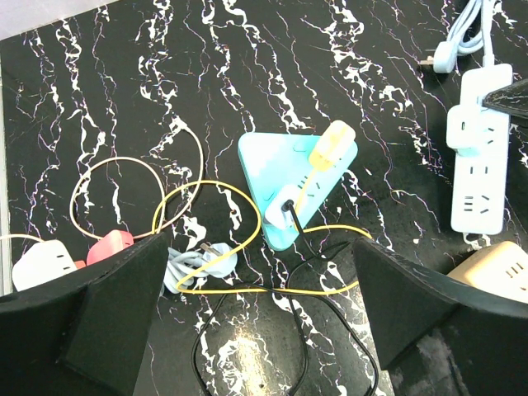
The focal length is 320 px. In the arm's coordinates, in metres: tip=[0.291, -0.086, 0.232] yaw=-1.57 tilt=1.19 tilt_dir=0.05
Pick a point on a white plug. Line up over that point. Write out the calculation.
White plug: at (46, 261)
Where the gripper would land: (284, 281)
Offset right in the image ≈ -0.208 m
Offset up in the image ≈ 0.007 m
Image right, in the arm's axes = (cos(yaw), sin(yaw)) = (cos(-1.57), sin(-1.57)) = (0.001, -1.000)
Image up, in the arm's axes = (-sin(yaw), cos(yaw)) = (1.000, 0.001)
Move = offset right × image right + offset up × image up = -0.208 × (0.001, -1.000) + 0.007 × (1.000, 0.001) = (0.007, 0.208) m
Goal = tip + move = (0.291, -0.086) + (0.007, 0.208) = (0.298, 0.122) m
Length of the move = √(0.007² + 0.208²) = 0.208 m
Lined up to begin with (within 0.02 m)? 0.208 ≥ 0.02, so no
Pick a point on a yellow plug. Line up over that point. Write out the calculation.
Yellow plug: at (336, 140)
Where the gripper would land: (284, 281)
Offset right in the image ≈ 0.055 m
Offset up in the image ≈ 0.127 m
Image right, in the arm's axes = (cos(yaw), sin(yaw)) = (cos(-1.57), sin(-1.57)) = (0.001, -1.000)
Image up, in the arm's axes = (-sin(yaw), cos(yaw)) = (1.000, 0.001)
Move = offset right × image right + offset up × image up = 0.055 × (0.001, -1.000) + 0.127 × (1.000, 0.001) = (0.127, -0.055) m
Goal = tip + move = (0.291, -0.086) + (0.127, -0.055) = (0.418, -0.141) m
Length of the move = √(0.127² + (-0.055)²) = 0.138 m
Lined up to begin with (within 0.02 m)? 0.138 ≥ 0.02, so no
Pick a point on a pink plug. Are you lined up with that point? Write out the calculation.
Pink plug: at (116, 241)
Where the gripper would land: (284, 281)
Offset right in the image ≈ -0.183 m
Offset up in the image ≈ 0.039 m
Image right, in the arm's axes = (cos(yaw), sin(yaw)) = (cos(-1.57), sin(-1.57)) = (0.001, -1.000)
Image up, in the arm's axes = (-sin(yaw), cos(yaw)) = (1.000, 0.001)
Move = offset right × image right + offset up × image up = -0.183 × (0.001, -1.000) + 0.039 × (1.000, 0.001) = (0.039, 0.183) m
Goal = tip + move = (0.291, -0.086) + (0.039, 0.183) = (0.330, 0.097) m
Length of the move = √(0.039² + 0.183²) = 0.187 m
Lined up (within 0.02 m)? 0.187 ≥ 0.02, so no
